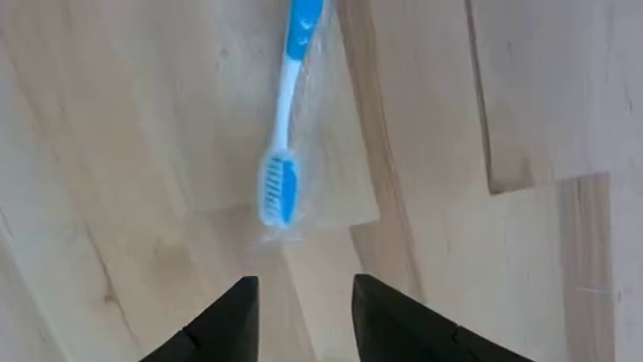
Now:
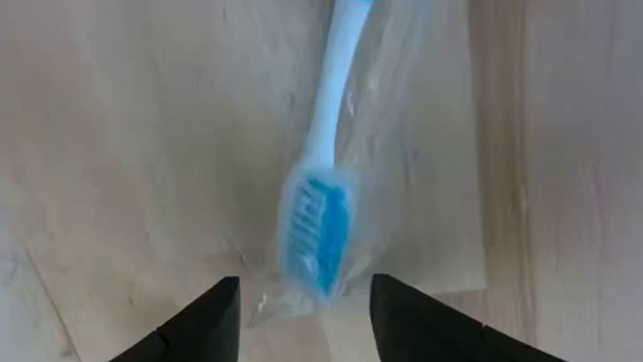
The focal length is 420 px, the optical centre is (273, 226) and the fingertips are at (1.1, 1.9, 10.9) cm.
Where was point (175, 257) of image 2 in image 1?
[187, 216]
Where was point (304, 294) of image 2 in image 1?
[273, 234]
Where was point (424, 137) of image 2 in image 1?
[333, 127]
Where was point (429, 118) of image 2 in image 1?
[336, 117]
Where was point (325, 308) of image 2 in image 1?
[286, 240]
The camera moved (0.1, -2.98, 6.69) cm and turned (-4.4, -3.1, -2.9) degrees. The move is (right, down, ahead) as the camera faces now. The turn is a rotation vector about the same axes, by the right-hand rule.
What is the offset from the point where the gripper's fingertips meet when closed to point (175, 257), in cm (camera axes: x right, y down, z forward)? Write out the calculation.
Match in image 1: (187, 216)
Lens distortion: small
Corrected for the turn = (187, 216) rotated by (4.4, 3.1, 2.9) degrees = (211, 180)
Parallax in y = 180 − 257 = -77 px
Pixels from centre = 180 − 226 = -46 px
Depth = (focal length × move down − pixels from centre × move ahead) ÷ parallax = (420 × (-2.98) − (-46) × 6.69) ÷ (-77) = (-1251.6 − (-307.74)) ÷ (-77) = -943.86 ÷ (-77) = 12.3 cm
Right of the camera = (x − centre x) × depth ÷ focal length = (175 − 273) × 12.3 ÷ 420 = -2.9 cm
Down from the camera = (y − centre y) × depth ÷ focal length = (257 − 226) × 12.3 ÷ 420 = 0.9 cm
From the fingertips = (right, down, depth) − fingertips = (-2.9, 0.9, 12.3) − (1.1, 1.9, 10.9) = (-4.0, -1.0, 1.4) cm
If I closed now, would that point be between the fingertips? no
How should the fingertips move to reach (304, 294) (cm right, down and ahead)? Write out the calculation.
Match in image 1: (273, 234)
Lens distortion: small
Corrected for the turn = (273, 234) rotated by (4.4, 3.1, 2.9) degrees = (296, 202)
Parallax in y = 202 − 294 = -92 px
Pixels from centre = 202 − 226 = -24 px
Depth = (focal length × move down − pixels from centre × move ahead) ÷ parallax = (420 × (-2.98) − (-24) × 6.69) ÷ (-92) = (-1251.6 − (-160.56)) ÷ (-92) = -1091.04 ÷ (-92) = 11.9 cm
Right of the camera = (x − centre x) × depth ÷ focal length = (304 − 273) × 11.9 ÷ 420 = 0.9 cm
Down from the camera = (y − centre y) × depth ÷ focal length = (294 − 226) × 11.9 ÷ 420 = 1.9 cm
From the fingertips = (right, down, depth) − fingertips = (0.9, 1.9, 11.9) − (1.1, 1.9, 10.9) = (-0.2, 0.0, 1.0) cm
If I closed now, would that point be between the fingertips? maybe
